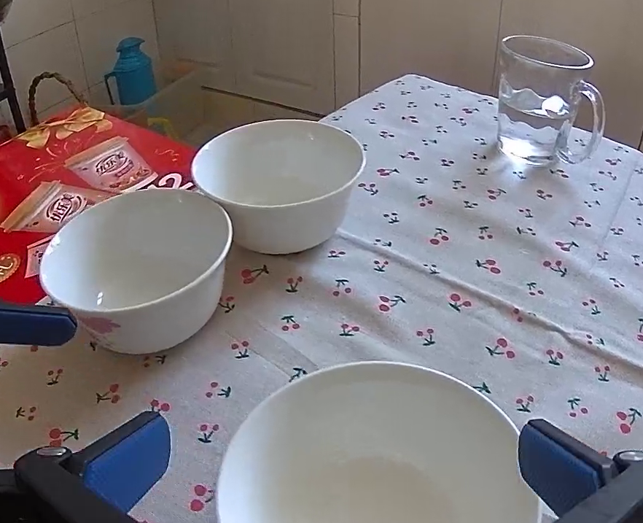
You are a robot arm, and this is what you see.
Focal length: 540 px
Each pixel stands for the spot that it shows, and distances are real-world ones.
Measured point to point, the point at (48, 41) and the point at (78, 173) are 129.5 centimetres apart.
The camera sees the point at (277, 335) at a depth of 30.2 centimetres.
The point at (485, 27) lies at roughly 112.9 centimetres from the camera.
The point at (115, 521) sits 6.7 centimetres from the camera.
